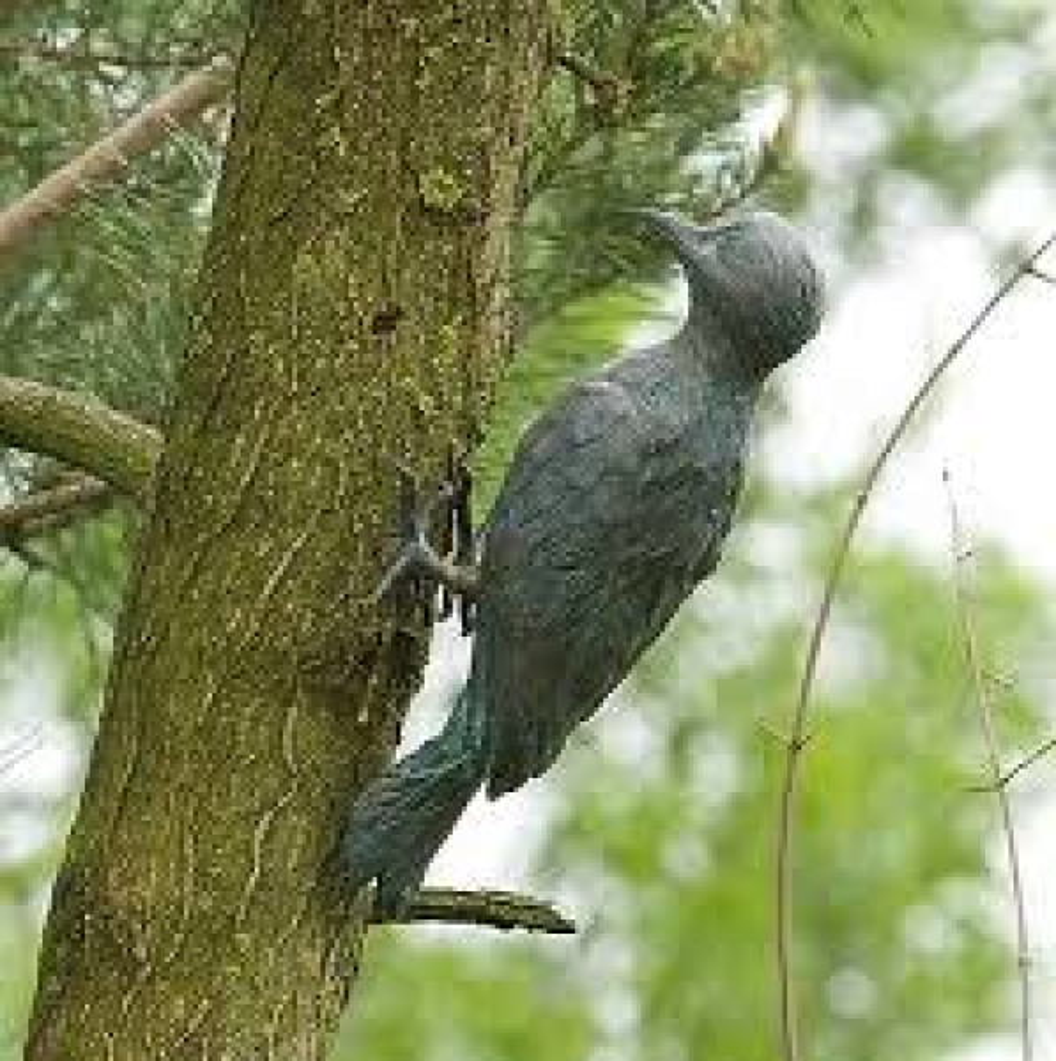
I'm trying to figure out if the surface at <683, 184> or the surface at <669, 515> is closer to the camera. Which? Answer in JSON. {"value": "surface at <669, 515>"}
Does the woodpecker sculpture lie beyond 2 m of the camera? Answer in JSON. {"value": false}
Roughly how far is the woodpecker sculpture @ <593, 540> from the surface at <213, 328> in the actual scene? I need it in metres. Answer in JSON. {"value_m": 0.16}
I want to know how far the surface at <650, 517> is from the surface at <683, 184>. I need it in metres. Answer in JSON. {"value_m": 0.53}
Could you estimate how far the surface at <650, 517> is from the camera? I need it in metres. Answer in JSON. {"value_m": 1.67}
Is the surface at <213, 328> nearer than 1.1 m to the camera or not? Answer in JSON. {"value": false}
